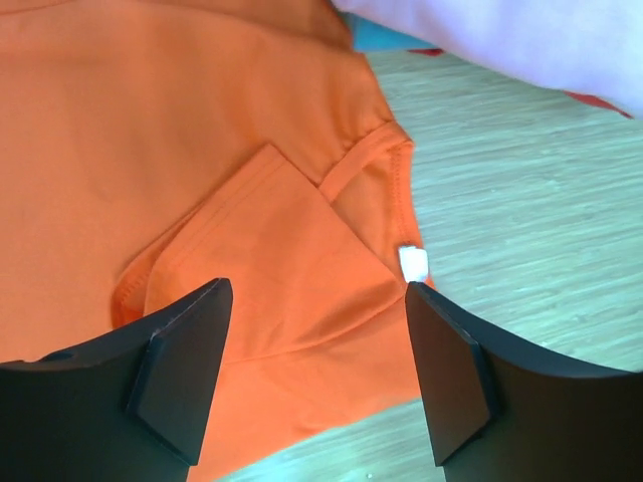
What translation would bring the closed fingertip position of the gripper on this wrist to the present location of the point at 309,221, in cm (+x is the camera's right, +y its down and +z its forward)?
(-0.6, -3.0, 10.4)

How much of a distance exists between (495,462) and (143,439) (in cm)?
7.0

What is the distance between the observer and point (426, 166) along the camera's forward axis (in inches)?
10.44

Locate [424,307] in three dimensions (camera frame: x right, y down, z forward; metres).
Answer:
(0.031, 0.021, 0.121)

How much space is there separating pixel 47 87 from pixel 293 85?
12.8cm

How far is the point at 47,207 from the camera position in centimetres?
21.4

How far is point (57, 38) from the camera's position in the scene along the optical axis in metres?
0.20

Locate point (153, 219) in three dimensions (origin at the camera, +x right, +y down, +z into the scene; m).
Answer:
(-0.099, -0.012, 0.229)

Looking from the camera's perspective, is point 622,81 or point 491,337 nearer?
point 491,337

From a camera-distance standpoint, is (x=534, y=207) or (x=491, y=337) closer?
(x=491, y=337)

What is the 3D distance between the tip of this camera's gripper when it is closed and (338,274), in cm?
12.0

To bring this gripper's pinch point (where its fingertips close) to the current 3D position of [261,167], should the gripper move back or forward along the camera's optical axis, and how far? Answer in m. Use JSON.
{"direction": "forward", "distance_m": 0.087}

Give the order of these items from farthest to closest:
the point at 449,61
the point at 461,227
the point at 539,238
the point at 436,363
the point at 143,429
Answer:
1. the point at 539,238
2. the point at 461,227
3. the point at 449,61
4. the point at 436,363
5. the point at 143,429

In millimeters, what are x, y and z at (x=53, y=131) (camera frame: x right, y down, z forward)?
(-142, -58, 205)

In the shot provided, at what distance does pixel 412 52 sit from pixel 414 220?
0.11 m

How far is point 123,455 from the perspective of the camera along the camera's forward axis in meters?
0.07

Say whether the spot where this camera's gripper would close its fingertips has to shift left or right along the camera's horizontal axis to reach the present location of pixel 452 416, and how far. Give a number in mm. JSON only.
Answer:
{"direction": "right", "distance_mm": 34}

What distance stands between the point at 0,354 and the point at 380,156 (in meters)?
0.26

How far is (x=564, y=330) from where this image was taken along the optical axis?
340 mm

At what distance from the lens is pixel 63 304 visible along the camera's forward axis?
0.23 m

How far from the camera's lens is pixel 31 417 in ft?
0.17

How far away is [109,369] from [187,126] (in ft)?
0.60

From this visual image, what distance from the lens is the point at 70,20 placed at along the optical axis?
194 millimetres

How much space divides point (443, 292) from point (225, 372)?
0.550 ft

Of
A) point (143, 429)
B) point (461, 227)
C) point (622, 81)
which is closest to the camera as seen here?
point (143, 429)

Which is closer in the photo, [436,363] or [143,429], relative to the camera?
[143,429]

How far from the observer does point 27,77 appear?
0.643ft
